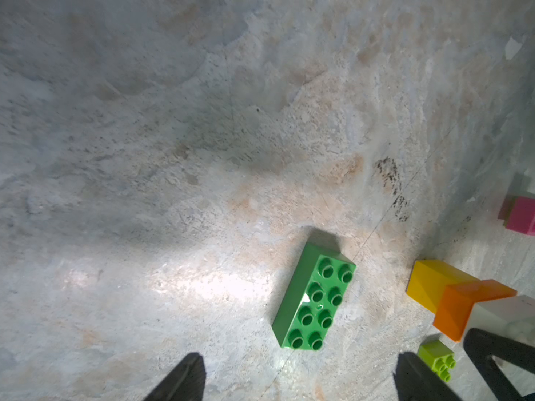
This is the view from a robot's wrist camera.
Suppose a tracker confused the two and placed the yellow brick at pixel (434,275) at the dark green brick at pixel (324,270)'s location. In the image, is its error toward the left or right? left
With only leftward moves allowed in the camera's view, which of the yellow brick at pixel (434,275) or the dark green brick at pixel (324,270) should be moved to close the gap between them? the yellow brick
If y coordinates were measured upward from the bottom edge of the photo, which of the pink brick at pixel (533,212) or the yellow brick at pixel (434,275) would have the larger y? the pink brick
